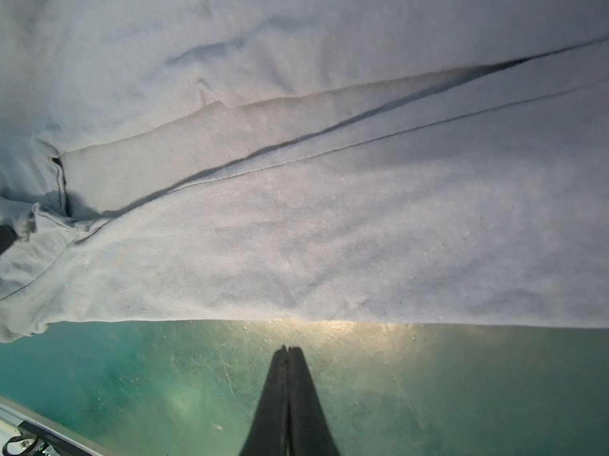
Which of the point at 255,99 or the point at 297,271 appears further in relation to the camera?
the point at 297,271

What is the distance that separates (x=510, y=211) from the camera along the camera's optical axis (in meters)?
0.134

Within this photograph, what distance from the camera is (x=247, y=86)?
14.5cm

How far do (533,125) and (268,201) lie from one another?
0.132 metres

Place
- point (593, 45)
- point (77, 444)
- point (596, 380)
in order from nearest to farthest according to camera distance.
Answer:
1. point (593, 45)
2. point (596, 380)
3. point (77, 444)

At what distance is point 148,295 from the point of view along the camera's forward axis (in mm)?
232

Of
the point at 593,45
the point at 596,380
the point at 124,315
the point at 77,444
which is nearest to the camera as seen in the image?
the point at 593,45

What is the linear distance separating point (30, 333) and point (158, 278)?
0.866 feet

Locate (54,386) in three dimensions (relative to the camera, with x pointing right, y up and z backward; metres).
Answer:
(-0.361, -0.214, -0.367)

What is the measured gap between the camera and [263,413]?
6.7 centimetres

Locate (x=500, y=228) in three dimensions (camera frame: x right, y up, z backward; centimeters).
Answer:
(9.3, 0.0, -13.8)

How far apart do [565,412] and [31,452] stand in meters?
0.684

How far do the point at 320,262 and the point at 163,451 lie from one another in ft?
1.056

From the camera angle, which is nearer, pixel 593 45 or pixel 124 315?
pixel 593 45

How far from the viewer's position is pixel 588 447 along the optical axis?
6.34 inches

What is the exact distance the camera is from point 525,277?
0.142 metres

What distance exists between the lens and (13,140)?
8.87 inches

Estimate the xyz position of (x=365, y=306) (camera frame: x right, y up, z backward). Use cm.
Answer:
(3.7, -4.6, -17.3)

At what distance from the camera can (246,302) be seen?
0.201 m

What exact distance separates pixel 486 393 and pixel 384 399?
59 millimetres

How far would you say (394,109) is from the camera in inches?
5.25

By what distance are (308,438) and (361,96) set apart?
134 millimetres

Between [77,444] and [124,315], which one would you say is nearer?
[124,315]
